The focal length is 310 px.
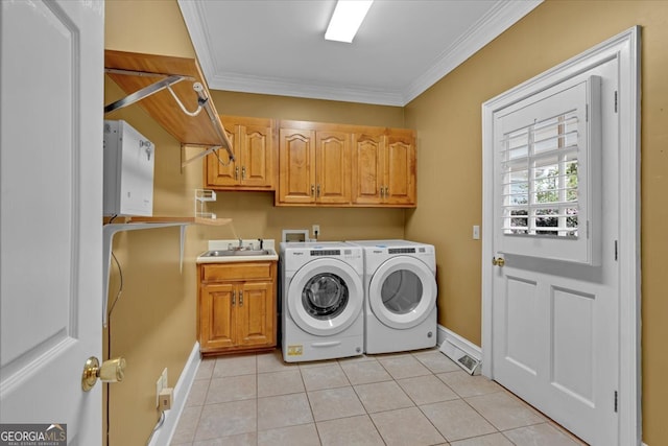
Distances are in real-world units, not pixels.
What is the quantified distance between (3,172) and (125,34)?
3.37 ft

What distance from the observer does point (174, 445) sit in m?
1.62

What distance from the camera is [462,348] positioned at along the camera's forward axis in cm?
258

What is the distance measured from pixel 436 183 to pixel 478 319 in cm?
128

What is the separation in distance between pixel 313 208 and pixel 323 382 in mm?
1775

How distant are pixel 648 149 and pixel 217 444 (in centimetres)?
251

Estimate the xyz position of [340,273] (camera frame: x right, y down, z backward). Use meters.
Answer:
(0.06, 0.42, -2.62)

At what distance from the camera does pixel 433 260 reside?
2.83 metres

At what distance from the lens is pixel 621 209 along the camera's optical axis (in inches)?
57.5

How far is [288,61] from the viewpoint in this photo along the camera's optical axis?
284 centimetres

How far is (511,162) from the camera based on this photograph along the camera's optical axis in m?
2.01

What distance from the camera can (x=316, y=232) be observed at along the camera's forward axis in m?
3.43

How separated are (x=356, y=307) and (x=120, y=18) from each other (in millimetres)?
2322

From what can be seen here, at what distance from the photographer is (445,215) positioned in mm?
2877

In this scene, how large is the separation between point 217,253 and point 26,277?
8.50 feet

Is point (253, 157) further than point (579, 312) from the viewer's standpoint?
Yes

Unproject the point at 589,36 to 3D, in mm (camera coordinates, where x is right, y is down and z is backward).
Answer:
(1342, -982, -1633)

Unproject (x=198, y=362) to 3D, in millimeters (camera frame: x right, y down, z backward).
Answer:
(-1090, 1128, -2504)

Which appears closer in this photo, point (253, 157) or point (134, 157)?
point (134, 157)

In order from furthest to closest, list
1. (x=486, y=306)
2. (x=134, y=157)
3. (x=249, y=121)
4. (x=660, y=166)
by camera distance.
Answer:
(x=249, y=121) > (x=486, y=306) > (x=660, y=166) > (x=134, y=157)

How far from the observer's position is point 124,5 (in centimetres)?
111

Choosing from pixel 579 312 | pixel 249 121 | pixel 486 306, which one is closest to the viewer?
pixel 579 312

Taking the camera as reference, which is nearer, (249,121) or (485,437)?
(485,437)
